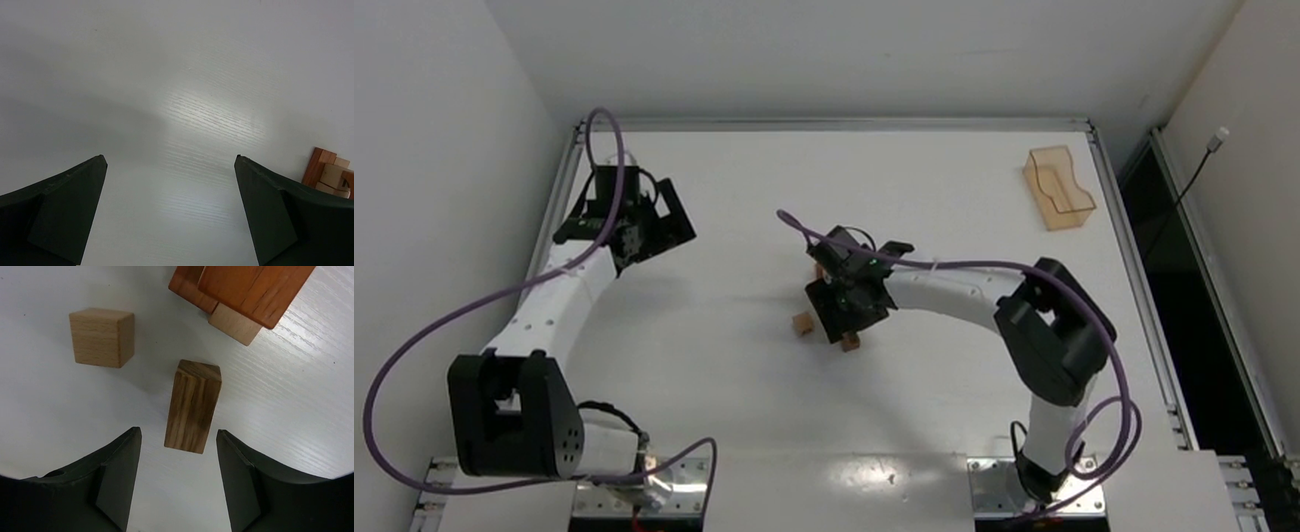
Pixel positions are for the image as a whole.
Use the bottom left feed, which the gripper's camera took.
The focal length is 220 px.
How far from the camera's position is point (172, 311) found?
5.61 inches

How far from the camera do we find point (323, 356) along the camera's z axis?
14.6 centimetres

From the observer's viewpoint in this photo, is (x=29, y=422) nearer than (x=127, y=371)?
No

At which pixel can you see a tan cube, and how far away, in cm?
[101, 338], 12.6 cm

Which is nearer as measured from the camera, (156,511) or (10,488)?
(10,488)

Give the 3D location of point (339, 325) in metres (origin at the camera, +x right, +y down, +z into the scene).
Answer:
(0.100, -0.048, 0.136)

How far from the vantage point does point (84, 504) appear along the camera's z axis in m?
0.063

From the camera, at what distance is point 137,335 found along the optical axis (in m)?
0.152

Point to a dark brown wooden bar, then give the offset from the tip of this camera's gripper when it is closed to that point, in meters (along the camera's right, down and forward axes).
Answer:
[193,404], offset (0.011, -0.020, -0.008)

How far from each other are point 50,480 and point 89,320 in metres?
0.095

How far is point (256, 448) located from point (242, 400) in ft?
0.163

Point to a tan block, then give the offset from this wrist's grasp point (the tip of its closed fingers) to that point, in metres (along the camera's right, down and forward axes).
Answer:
(235, 324), offset (0.035, -0.067, -0.020)

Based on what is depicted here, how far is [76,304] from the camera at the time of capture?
14.7 cm

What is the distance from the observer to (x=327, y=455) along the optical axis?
183mm

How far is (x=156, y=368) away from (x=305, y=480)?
0.124 m

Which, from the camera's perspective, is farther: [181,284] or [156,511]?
[156,511]

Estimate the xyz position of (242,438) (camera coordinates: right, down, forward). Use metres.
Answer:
(0.052, 0.031, 0.184)

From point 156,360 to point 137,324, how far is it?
2.8cm

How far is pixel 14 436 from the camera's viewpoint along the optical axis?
0.695 feet

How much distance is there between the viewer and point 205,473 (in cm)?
20.8
